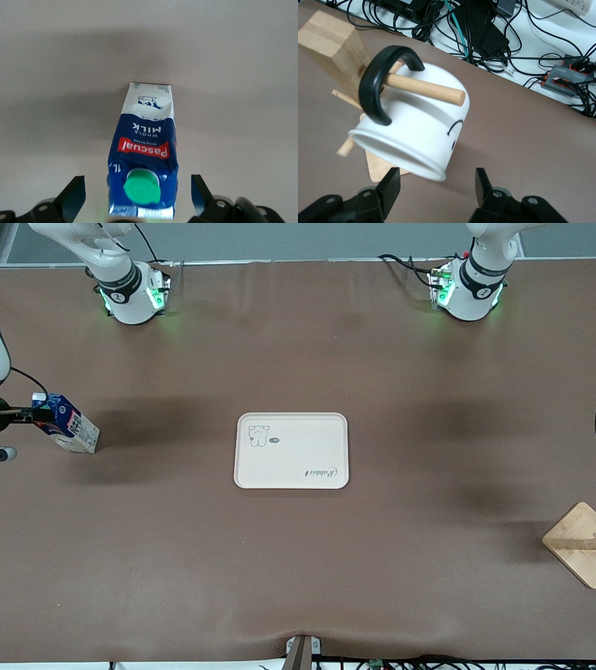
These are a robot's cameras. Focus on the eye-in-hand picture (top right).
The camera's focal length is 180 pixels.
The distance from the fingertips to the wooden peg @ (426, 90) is 9.2 centimeters.
